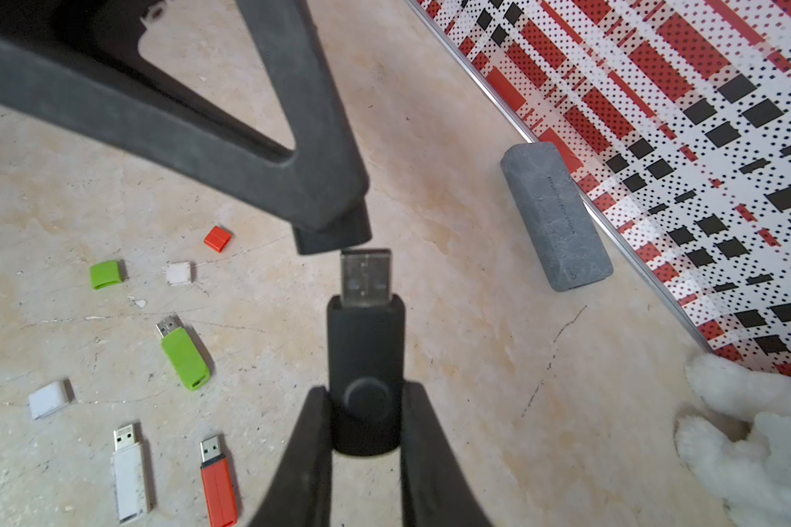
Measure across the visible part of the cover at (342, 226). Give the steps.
Physical size ~ 1.7 cm
Opposite edges: (294, 238), (369, 220)
Size in pixels = sqrt((369 - 294)**2 + (238 - 220)**2) = 77 px
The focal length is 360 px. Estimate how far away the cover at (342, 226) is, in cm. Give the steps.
Depth = focal length * physical size / size in pixels = 360 * 1.7 / 77 = 7.9 cm
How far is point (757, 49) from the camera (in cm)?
32.3
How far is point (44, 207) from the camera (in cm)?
29.5
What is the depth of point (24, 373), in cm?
25.0
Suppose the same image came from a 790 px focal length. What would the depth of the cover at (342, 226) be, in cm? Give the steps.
Depth = focal length * physical size / size in pixels = 790 * 1.7 / 77 = 17.4 cm
